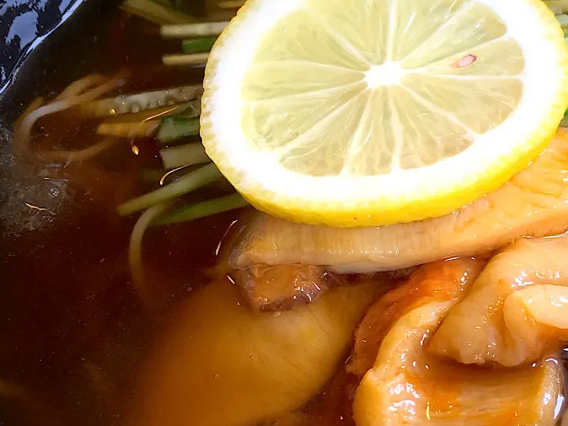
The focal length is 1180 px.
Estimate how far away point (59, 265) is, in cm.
19.7
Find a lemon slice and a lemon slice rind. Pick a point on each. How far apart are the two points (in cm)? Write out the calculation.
Lemon slice: at (383, 83), depth ~ 18.1 cm
Lemon slice rind: at (395, 183), depth ~ 17.2 cm
Difference in the image plane ~ 1.6 cm
Depth difference = 18.1 - 17.2 = 0.9 cm
Distance = sqrt(difference in the image plane**2 + depth difference**2) = sqrt(1.6**2 + 0.9**2) = 1.8 cm
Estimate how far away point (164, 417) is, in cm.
17.9
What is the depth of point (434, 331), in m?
0.17
